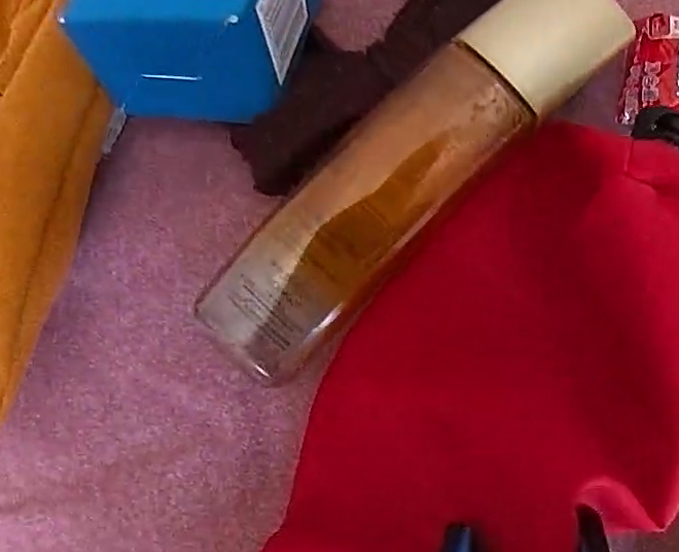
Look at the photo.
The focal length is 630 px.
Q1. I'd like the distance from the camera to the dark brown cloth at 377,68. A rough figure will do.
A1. roughly 148 mm

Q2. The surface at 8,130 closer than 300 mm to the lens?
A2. yep

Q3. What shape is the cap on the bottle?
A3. The cap is a plain cylinder.

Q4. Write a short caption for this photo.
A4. Bottle lying among colourful fabrics

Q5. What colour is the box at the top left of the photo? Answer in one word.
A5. Blue

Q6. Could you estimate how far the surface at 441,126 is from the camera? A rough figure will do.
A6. roughly 123 mm

